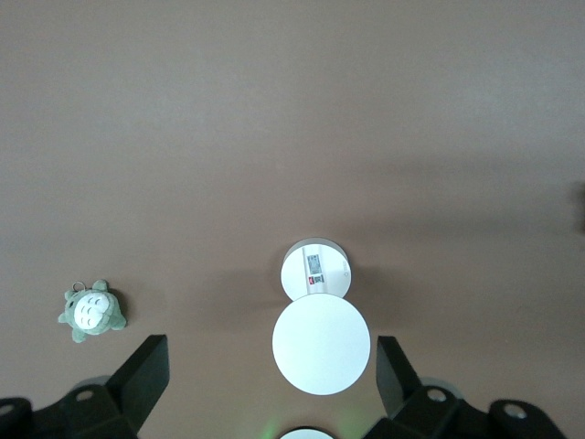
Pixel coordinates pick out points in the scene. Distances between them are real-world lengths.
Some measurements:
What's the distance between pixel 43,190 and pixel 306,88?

48.4 cm

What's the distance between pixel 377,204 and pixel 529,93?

28.6 cm

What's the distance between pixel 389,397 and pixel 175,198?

54.2 cm

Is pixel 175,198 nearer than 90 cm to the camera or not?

yes

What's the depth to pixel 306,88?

55.3 cm

